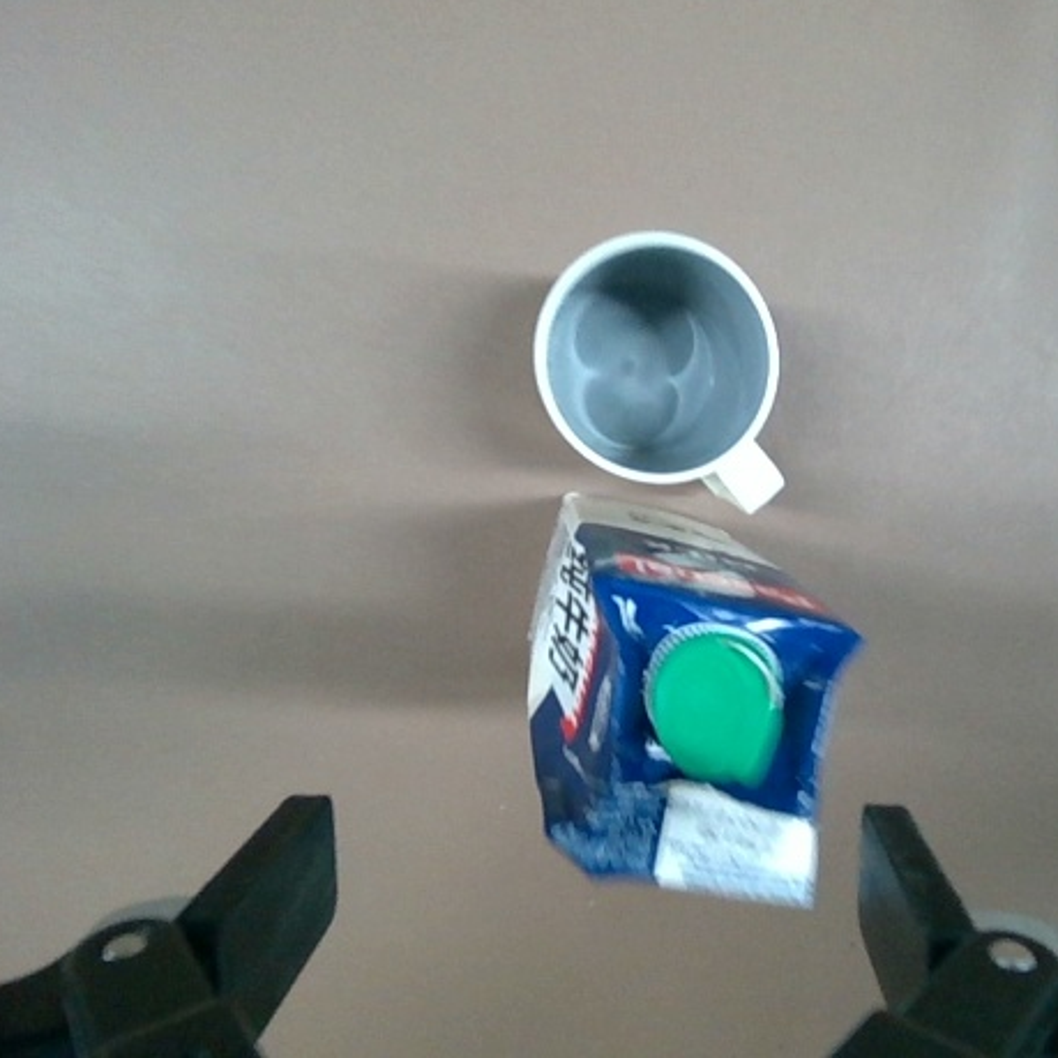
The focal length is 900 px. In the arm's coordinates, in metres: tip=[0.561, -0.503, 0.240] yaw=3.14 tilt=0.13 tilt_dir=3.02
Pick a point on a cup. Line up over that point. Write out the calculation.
Cup: pixel (655, 333)
Where the gripper would land: (590, 792)
Error right in the picture ≈ 0.044 m
Error up in the picture ≈ 0.117 m
Picture right, in the arm's axes = (cos(yaw), sin(yaw)) = (cos(3.14), sin(3.14)) = (-1.000, 0.002)
Picture up, in the arm's axes = (-sin(yaw), cos(yaw)) = (-0.002, -1.000)
Move = error right × picture right + error up × picture up = 0.044 × (-1.000, 0.002) + 0.117 × (-0.002, -1.000) = (-0.044, -0.117) m
Target = tip + move = (0.561, -0.503) + (-0.044, -0.117) = (0.517, -0.620) m
Distance to move = √((-0.044)² + (-0.117)²) = 0.125 m
Lined up to begin with (within 0.02 m)? 0.125 ≥ 0.02, so no
